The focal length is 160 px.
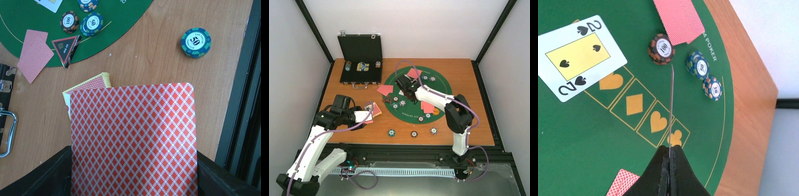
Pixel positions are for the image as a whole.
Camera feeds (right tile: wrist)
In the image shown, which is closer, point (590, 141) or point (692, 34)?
point (590, 141)

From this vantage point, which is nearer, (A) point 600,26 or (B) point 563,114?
(B) point 563,114

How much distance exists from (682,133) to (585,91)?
0.159 metres

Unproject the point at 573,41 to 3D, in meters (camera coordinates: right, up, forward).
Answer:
(-0.101, 0.059, 0.168)

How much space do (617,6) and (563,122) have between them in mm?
152

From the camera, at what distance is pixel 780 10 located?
34.5cm

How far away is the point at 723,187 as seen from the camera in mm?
335

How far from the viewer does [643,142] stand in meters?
0.217

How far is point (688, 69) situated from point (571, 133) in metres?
0.192

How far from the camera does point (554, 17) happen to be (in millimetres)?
159

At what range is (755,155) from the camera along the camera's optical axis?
43.2 cm

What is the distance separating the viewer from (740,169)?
379 millimetres

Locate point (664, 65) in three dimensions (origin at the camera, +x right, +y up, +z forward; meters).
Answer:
(-0.007, 0.048, 0.244)

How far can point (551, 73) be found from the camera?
0.509ft

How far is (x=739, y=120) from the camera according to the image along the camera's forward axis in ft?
1.258

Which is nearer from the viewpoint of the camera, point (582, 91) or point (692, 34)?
point (582, 91)

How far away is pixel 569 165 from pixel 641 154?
0.083 metres

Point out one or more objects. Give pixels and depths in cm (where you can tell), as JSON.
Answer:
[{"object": "brown chip", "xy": [662, 49], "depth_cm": 22.5}, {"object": "edge-on card", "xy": [671, 102]}]
